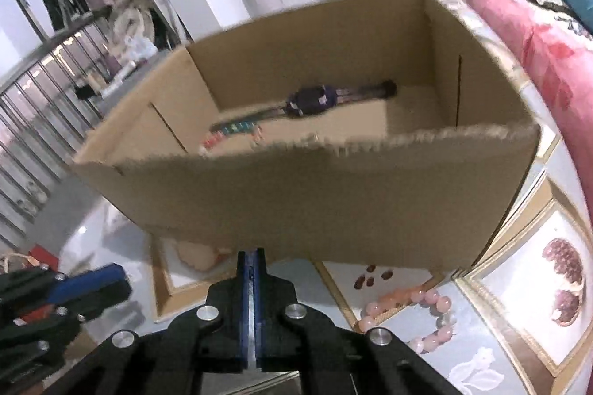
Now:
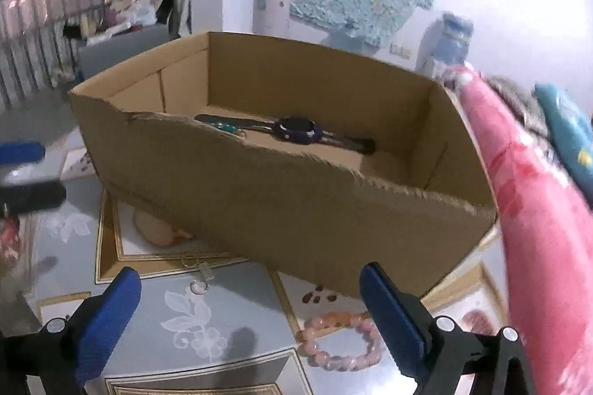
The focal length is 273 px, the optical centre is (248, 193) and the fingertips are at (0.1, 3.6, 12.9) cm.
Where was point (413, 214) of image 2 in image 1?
[431, 165]
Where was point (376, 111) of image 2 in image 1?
[380, 49]
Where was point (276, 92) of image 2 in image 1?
[274, 71]
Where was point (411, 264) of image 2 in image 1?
[459, 218]
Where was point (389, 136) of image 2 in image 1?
[405, 70]
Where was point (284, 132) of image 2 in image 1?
[296, 109]
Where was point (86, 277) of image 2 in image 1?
[146, 318]
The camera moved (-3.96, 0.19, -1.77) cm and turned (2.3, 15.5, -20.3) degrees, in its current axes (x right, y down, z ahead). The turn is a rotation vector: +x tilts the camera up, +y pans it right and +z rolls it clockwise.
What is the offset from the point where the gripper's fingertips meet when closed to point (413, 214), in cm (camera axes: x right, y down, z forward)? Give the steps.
Match in image 1: (431, 165)
Lens distortion: significant, but it mostly cancels in the depth
With the camera's turn undone = (431, 165) rotated by (-2.3, -15.5, 20.3) degrees = (337, 224)
Parallax in x = 337 - 413 = -76 px
Pixels from centre = 337 - 248 = 89 px
Depth = (focal length × move right - pixels from centre × move ahead) / parallax = (273 × (-3.96) - 89 × (-1.77)) / (-76) = (-1081.08 - (-157.53)) / (-76) = -923.55 / (-76) = 12.2 cm
Right of the camera ≈ 8.6 cm
Down from the camera ≈ 1.1 cm
From the fingertips = (right, down, depth) - fingertips = (8.6, 1.1, 12.2) - (0.1, 3.6, 12.9) = (8.5, -2.5, -0.7) cm
Is that point where the fingertips would close? no
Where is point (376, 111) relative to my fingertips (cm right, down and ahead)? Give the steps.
Match in image 1: (380, 49)
Lens distortion: too large to triangulate
Depth ≈ 28.8 cm
Right of the camera ≈ 15.2 cm
Down from the camera ≈ -9.7 cm
From the fingertips = (right, down, depth) - fingertips = (15.2, -9.7, 28.8) - (0.1, 3.6, 12.9) = (15.1, -13.3, 15.9) cm
Is that point where the fingertips would close? no
